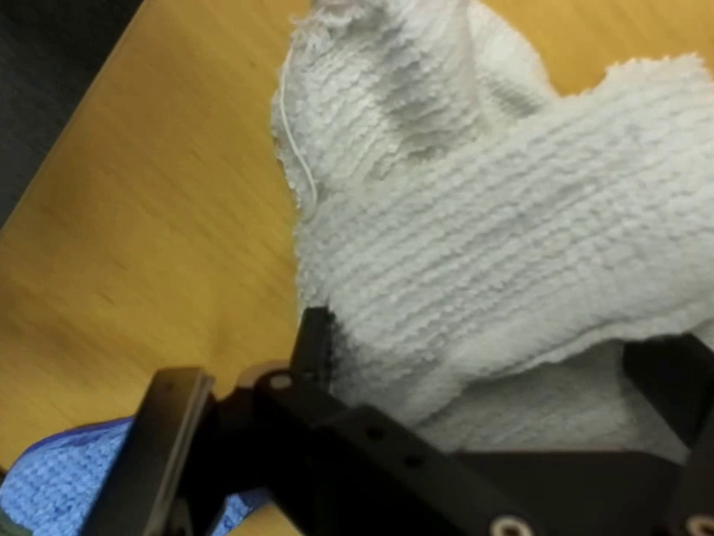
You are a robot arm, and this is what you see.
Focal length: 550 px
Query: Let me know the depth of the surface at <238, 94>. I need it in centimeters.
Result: 18.5 centimeters, roughly.
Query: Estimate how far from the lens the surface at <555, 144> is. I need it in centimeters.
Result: The depth is 13.1 centimeters.
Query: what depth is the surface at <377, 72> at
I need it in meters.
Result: It's 0.154 meters away.
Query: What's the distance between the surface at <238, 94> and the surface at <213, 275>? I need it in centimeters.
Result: 7.0 centimeters or so.
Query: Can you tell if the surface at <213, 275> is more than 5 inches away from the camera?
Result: Yes.
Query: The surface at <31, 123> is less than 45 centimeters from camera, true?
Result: No.
